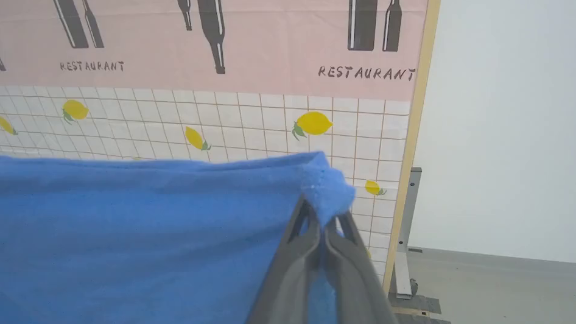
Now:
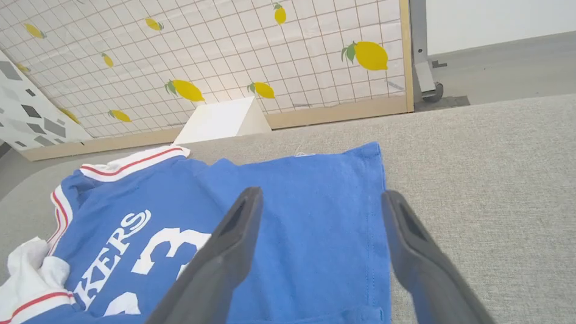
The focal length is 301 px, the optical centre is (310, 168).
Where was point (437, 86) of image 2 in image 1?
[412, 284]
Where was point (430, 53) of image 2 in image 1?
[410, 244]
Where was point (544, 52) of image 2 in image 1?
[513, 270]
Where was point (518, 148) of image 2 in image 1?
out of view
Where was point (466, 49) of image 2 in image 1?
[443, 250]
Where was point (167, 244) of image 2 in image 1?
out of view
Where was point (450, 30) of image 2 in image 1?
[432, 232]
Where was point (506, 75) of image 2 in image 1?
[478, 287]
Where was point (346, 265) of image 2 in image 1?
out of view
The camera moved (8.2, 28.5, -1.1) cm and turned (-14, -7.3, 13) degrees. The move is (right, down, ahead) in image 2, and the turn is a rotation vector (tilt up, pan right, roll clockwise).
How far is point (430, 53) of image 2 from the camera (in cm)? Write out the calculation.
Match in image 1: (410, 244)
Lens distortion: small
With the camera's turn undone = (410, 244) rotated by (14, 7.3, -13) degrees = (459, 142)
Shift in y = 142 - 53 = 89 px
Pixels from centre = 142 - 168 = -26 px
Depth = (focal length · move down - pixels from centre · move ahead) / shift = (301 · 28.5 - (-26) · (-1.1)) / 89 = (8578.5 - 28.6) / 89 = 8549.9 / 89 = 96.1 cm
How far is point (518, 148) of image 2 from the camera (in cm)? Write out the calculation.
Match in image 1: out of view, so can't triangulate
Depth ≈ 27.8 cm
